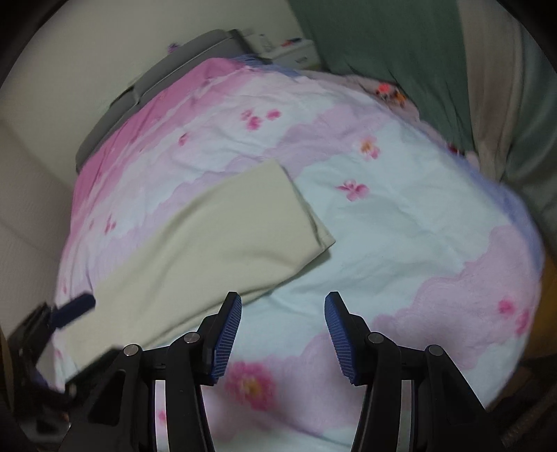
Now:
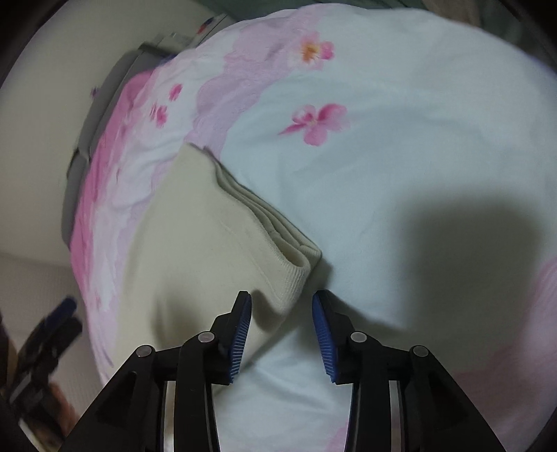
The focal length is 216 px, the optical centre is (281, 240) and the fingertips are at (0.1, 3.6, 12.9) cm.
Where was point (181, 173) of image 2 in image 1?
[265, 174]
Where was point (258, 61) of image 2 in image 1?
[336, 132]
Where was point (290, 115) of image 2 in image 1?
[343, 180]
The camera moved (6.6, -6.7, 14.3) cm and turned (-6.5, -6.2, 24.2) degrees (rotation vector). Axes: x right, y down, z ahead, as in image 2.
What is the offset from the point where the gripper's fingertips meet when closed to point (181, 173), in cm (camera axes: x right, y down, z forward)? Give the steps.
Match in image 1: (265, 174)
Lens distortion: too large to triangulate
Depth by eye ≈ 20.7 cm
Right of the camera ≈ -10.8 cm
Down from the camera ≈ -7.2 cm
From the fingertips = (right, down, depth) − fingertips = (-10.8, -7.2, 20.7) − (0.1, 3.6, 12.9) = (-10.9, -10.8, 7.8) cm
Between the fingers? no
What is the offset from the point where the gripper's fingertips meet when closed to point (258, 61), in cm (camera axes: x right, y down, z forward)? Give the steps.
Match in image 1: (336, 132)
Lens distortion: too large to triangulate
Depth by eye ≈ 18.5 cm
Right of the camera ≈ -2.6 cm
Down from the camera ≈ -21.0 cm
From the fingertips = (right, down, depth) − fingertips = (-2.6, -21.0, 18.5) − (0.1, 3.6, 12.9) = (-2.7, -24.6, 5.6) cm
Between the fingers? no
